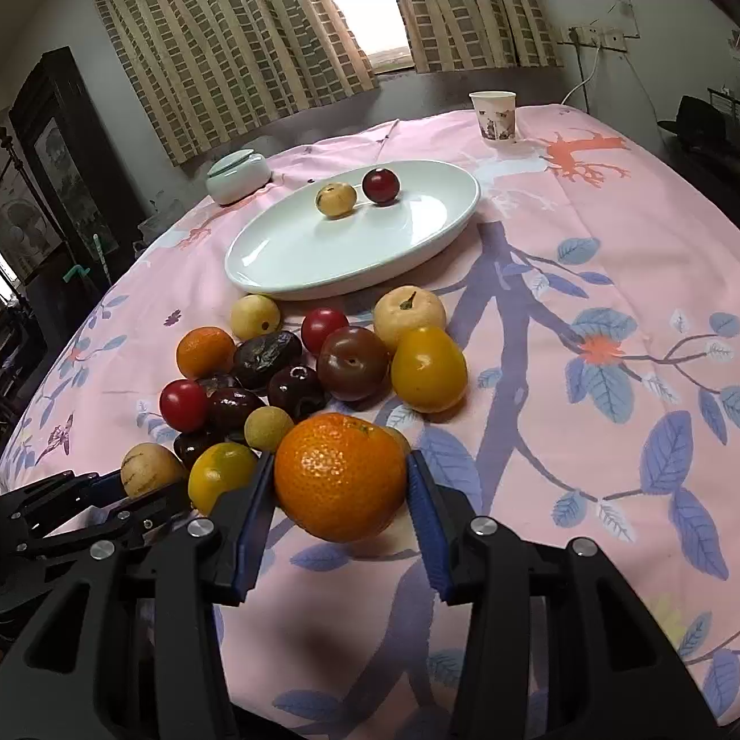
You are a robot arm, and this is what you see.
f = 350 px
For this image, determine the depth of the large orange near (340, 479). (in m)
0.100 meters
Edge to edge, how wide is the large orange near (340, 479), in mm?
42 millimeters
